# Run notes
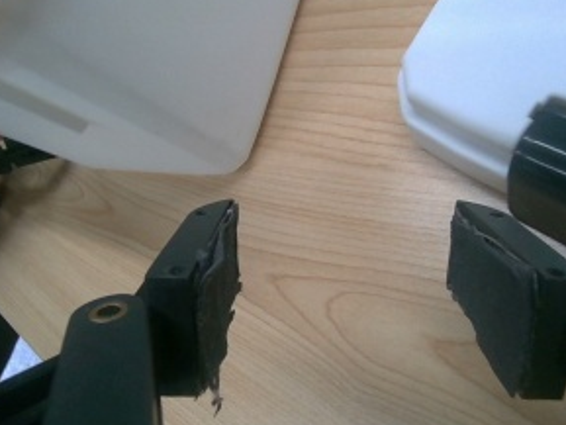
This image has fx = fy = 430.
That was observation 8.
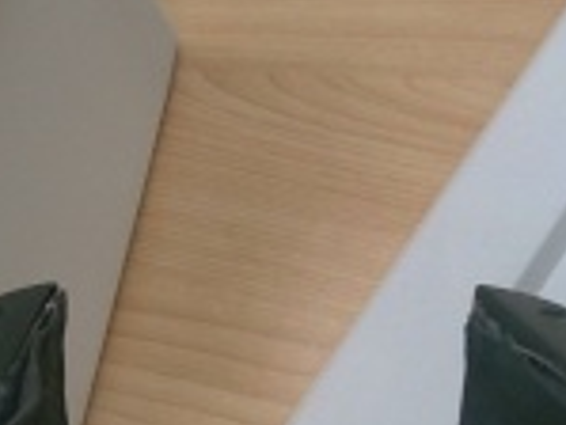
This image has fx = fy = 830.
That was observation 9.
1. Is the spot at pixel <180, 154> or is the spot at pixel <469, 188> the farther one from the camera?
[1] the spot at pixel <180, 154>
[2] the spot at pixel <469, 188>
1
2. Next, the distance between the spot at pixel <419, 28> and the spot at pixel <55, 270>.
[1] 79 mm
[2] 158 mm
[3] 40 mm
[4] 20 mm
2
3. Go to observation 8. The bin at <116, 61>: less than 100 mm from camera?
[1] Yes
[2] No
2
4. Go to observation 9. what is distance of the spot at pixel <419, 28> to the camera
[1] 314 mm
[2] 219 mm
1
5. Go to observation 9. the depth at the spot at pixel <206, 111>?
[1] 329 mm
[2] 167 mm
1
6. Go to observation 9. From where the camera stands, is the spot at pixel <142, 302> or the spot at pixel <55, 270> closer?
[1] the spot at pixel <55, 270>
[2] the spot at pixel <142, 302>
1
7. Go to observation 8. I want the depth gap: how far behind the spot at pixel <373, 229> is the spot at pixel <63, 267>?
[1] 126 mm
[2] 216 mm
1
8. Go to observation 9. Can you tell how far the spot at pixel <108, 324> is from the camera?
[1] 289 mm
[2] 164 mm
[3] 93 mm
1
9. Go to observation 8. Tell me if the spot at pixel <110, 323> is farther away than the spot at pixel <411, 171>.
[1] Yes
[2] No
2
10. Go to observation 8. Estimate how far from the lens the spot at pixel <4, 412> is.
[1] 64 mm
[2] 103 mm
1
